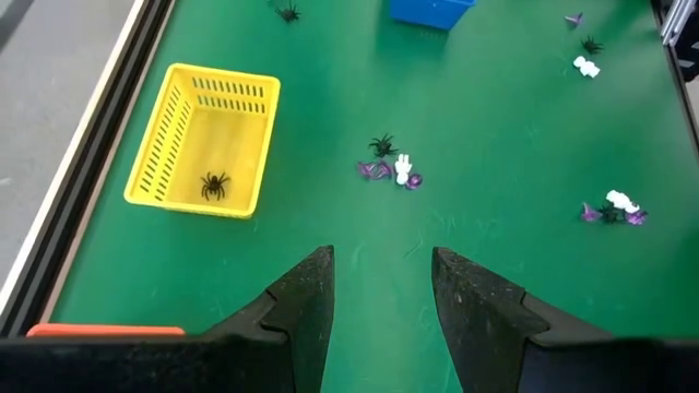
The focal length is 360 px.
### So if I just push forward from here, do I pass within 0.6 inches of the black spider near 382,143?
No.

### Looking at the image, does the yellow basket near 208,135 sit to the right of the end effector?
No.

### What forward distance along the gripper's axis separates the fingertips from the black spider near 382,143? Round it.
13 inches.

